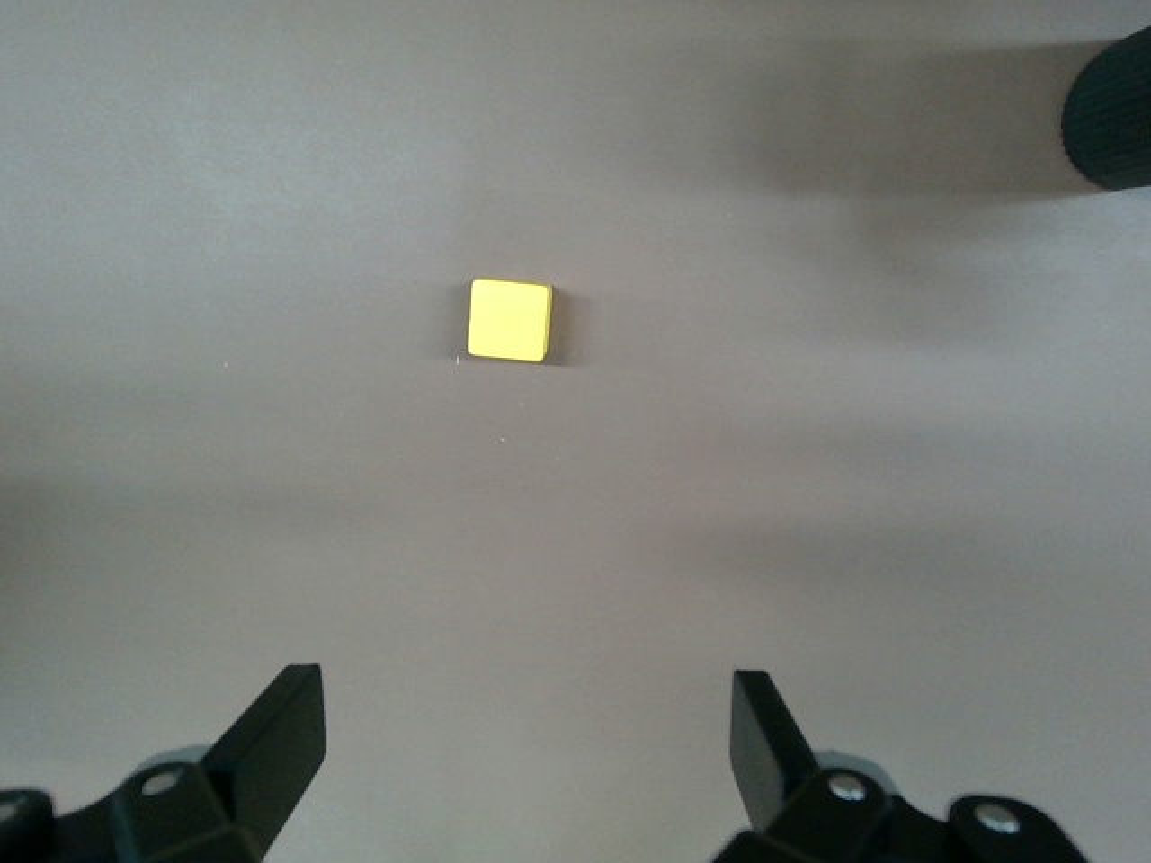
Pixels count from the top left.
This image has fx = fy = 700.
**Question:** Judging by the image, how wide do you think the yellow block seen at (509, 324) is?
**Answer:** around 2.0 inches

